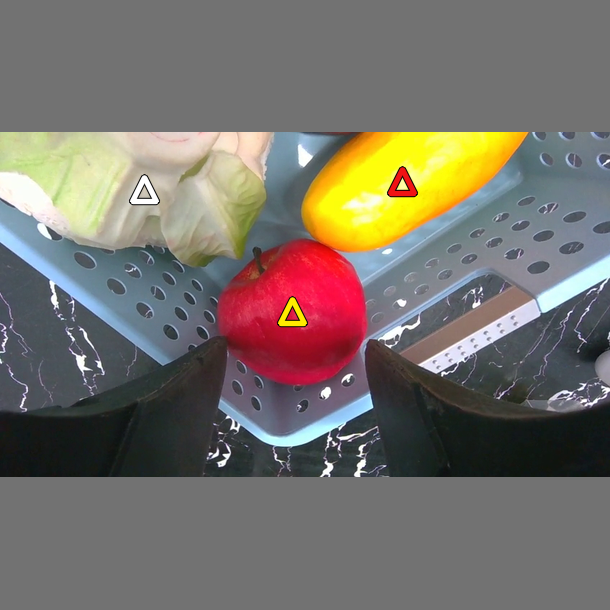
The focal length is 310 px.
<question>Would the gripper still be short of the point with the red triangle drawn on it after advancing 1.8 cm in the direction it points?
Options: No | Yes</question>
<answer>Yes</answer>
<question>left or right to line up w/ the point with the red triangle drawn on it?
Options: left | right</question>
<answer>right</answer>
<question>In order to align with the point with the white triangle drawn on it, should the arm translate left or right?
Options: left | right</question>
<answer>left</answer>
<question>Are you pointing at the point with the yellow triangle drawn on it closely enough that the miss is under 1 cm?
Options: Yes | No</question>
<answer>No</answer>
